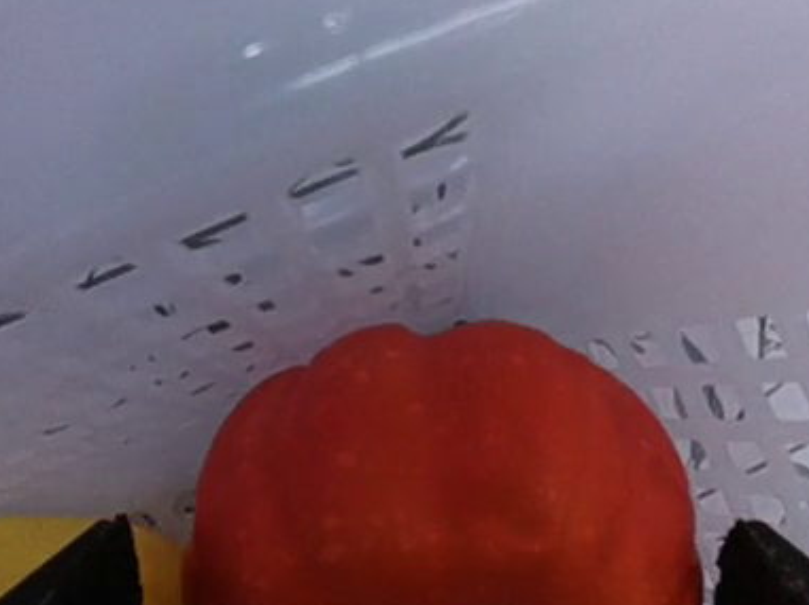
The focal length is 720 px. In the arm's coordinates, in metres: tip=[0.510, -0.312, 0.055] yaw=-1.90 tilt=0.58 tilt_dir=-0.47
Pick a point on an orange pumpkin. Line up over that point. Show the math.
Orange pumpkin: at (444, 531)
Going straight down, the gripper lands at: (429, 568)
Gap right in the image ≈ 0.000 m
Gap up in the image ≈ 0.013 m
Image right, in the arm's axes = (cos(yaw), sin(yaw)) = (cos(-1.90), sin(-1.90)) = (-0.323, -0.946)
Image up, in the arm's axes = (-sin(yaw), cos(yaw)) = (0.946, -0.323)
Move = gap right * image right + gap up * image up = 0.000 * (-0.323, -0.946) + 0.013 * (0.946, -0.323) = (0.012, -0.004) m
New position = tip + move = (0.510, -0.312) + (0.012, -0.004) = (0.522, -0.316) m
Length of the move = sqrt(0.012^2 + (-0.004)^2) = 0.013 m
Already lined up (within 0.02 m)? 0.013 < 0.02, so yes
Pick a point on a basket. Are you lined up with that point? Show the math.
Basket: at (672, 111)
Going straight down, the gripper lands at: (429, 568)
Gap right in the image ≈ 0.060 m
Gap up in the image ≈ 0.081 m
Image right, in the arm's axes = (cos(yaw), sin(yaw)) = (cos(-1.90), sin(-1.90)) = (-0.323, -0.946)
Image up, in the arm's axes = (-sin(yaw), cos(yaw)) = (0.946, -0.323)
Move = gap right * image right + gap up * image up = 0.060 * (-0.323, -0.946) + 0.081 * (0.946, -0.323) = (0.057, -0.083) m
New position = tip + move = (0.510, -0.312) + (0.057, -0.083) = (0.567, -0.395) m
Length of the move = sqrt(0.057^2 + (-0.083)^2) = 0.101 m
Lined up (within 0.02 m)? 0.101 >= 0.02, so no
